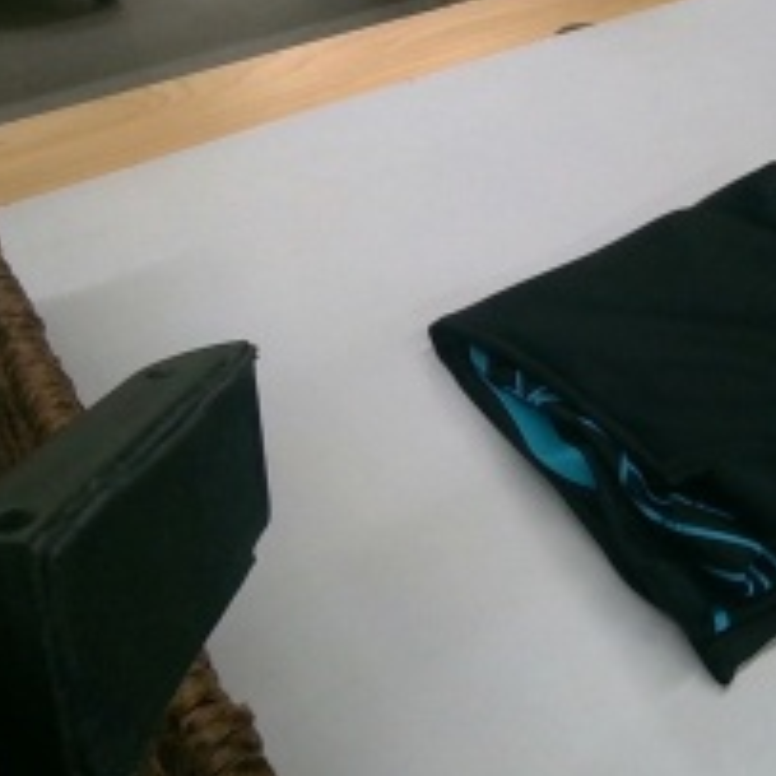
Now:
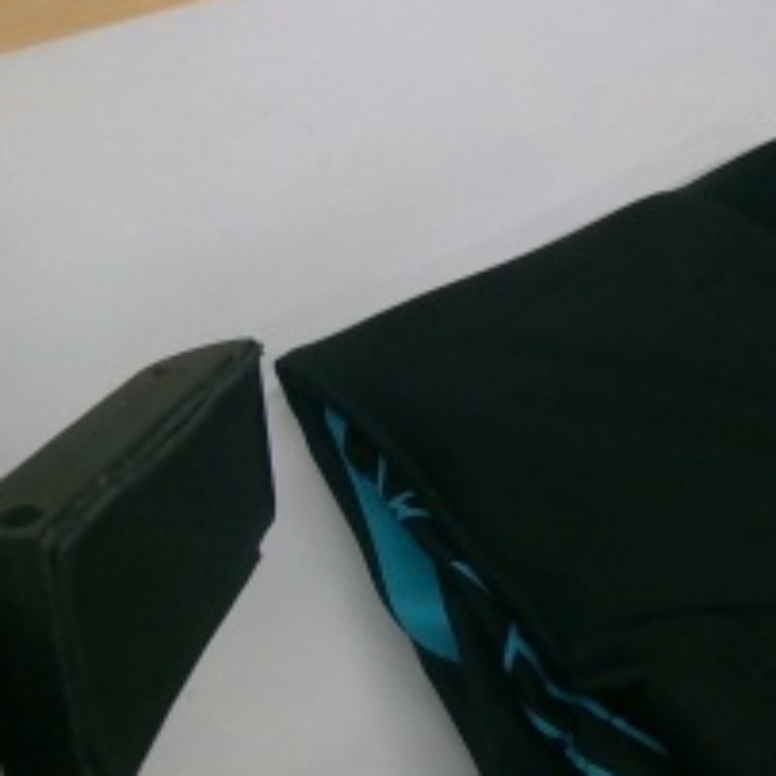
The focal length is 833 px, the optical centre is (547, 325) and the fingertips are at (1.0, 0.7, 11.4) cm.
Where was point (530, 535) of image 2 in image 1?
[627, 402]
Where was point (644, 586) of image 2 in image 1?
[704, 427]
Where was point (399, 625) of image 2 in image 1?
[544, 471]
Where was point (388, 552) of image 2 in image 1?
[530, 429]
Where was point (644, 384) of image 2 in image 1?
[685, 319]
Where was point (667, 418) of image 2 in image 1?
[703, 338]
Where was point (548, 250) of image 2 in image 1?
[606, 249]
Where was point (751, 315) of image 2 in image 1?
[750, 277]
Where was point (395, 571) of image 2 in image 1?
[537, 439]
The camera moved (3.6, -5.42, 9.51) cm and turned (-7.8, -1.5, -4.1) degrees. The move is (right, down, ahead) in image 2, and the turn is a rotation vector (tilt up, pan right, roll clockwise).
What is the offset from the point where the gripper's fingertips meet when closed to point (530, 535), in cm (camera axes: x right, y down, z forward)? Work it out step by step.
Same point in image 1: (627, 402)
Lens distortion: small
Without the rotation = (627, 402) rotated by (7.8, 1.5, 4.1) degrees = (647, 295)
Disparity in y = 295 - 535 = -240 px
Pixels from centre = 295 - 325 = -30 px
Depth = (focal length * move down - pixels from centre * move ahead) / disparity = (833 * (-5.42) - (-30) * 9.51) / (-240) = (-4514.86 - (-285.3)) / (-240) = -4229.56 / (-240) = 17.6 cm
Right of the camera = (x - centre x) * depth / focal length = (530 - 547) * 17.6 / 833 = -0.4 cm
Down from the camera = (y - centre y) * depth / focal length = (535 - 325) * 17.6 / 833 = 4.4 cm
From the fingertips = (right, down, depth) - fingertips = (-0.4, 4.4, 17.6) - (1.0, 0.7, 11.4) = (-1.4, 3.7, 6.2) cm
Is that point where the fingertips would close? no
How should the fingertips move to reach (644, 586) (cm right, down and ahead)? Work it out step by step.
Same point in image 1: (704, 427)
Lens distortion: small
Without the rotation = (704, 427) rotated by (7.8, 1.5, 4.1) degrees = (722, 325)
Disparity in y = 325 - 586 = -261 px
Pixels from centre = 325 - 325 = 0 px
Depth = (focal length * move down - pixels from centre * move ahead) / disparity = (833 * (-5.42) - 0 * 9.51) / (-261) = (-4514.86 - 0) / (-261) = -4514.86 / (-261) = 17.3 cm
Right of the camera = (x - centre x) * depth / focal length = (644 - 547) * 17.3 / 833 = 2.0 cm
Down from the camera = (y - centre y) * depth / focal length = (586 - 325) * 17.3 / 833 = 5.4 cm
From the fingertips = (right, down, depth) - fingertips = (2.0, 5.4, 17.3) - (1.0, 0.7, 11.4) = (1.0, 4.7, 5.9) cm
Is that point where the fingertips would close? no
